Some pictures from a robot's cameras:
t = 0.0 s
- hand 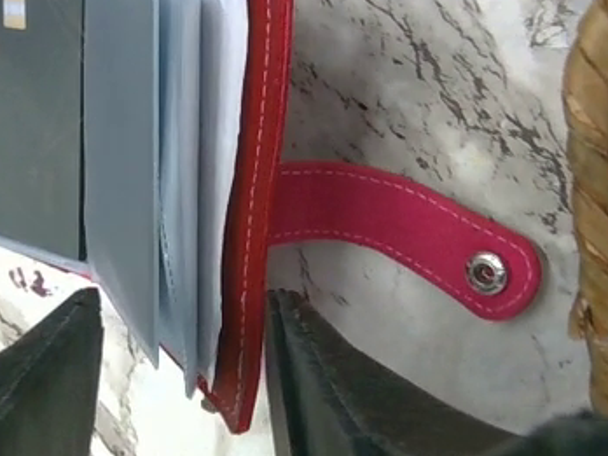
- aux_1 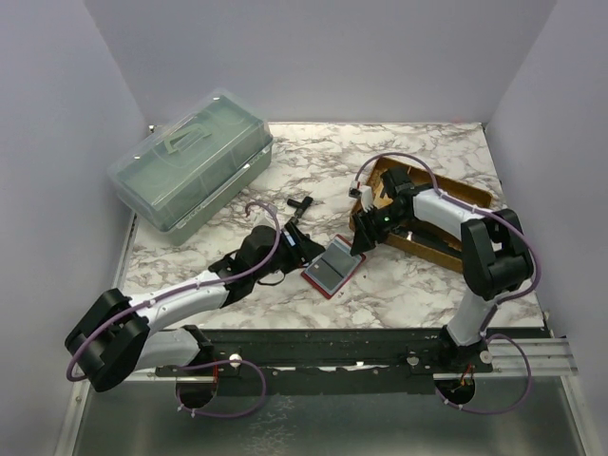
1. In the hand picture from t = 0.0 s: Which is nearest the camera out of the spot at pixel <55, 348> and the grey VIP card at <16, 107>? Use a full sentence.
When the spot at pixel <55, 348> and the grey VIP card at <16, 107> are compared by distance to the camera, the closer is the spot at pixel <55, 348>.
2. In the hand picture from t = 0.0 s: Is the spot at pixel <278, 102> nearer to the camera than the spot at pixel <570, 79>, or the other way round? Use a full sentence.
Checking the spot at pixel <570, 79> against the spot at pixel <278, 102>, the one with less depth is the spot at pixel <570, 79>.
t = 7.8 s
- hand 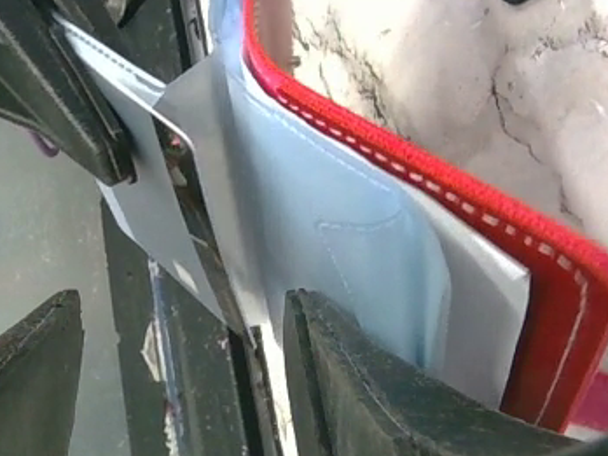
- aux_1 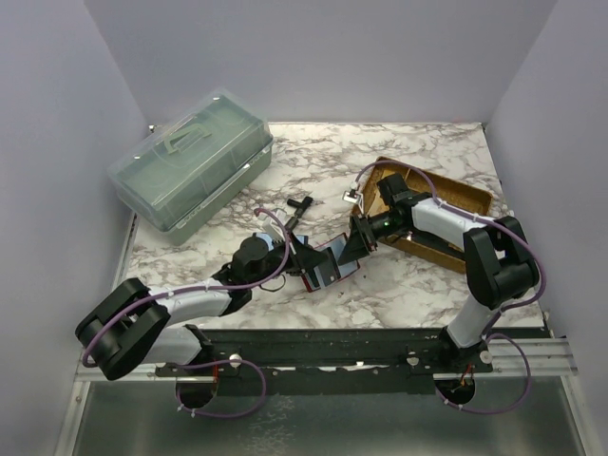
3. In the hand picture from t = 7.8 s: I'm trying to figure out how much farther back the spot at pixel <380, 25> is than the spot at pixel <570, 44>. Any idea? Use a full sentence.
The additional distance from the camera to the spot at pixel <380, 25>, beyond the spot at pixel <570, 44>, is 5.8cm.
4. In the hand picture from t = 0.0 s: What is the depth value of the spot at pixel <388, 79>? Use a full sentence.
The estimated depth of the spot at pixel <388, 79> from the camera is 16.1cm.
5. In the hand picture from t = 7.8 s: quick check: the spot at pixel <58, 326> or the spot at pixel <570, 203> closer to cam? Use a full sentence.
When the spot at pixel <58, 326> and the spot at pixel <570, 203> are compared by distance to the camera, the closer is the spot at pixel <58, 326>.
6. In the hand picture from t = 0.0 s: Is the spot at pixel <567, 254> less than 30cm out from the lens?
Yes
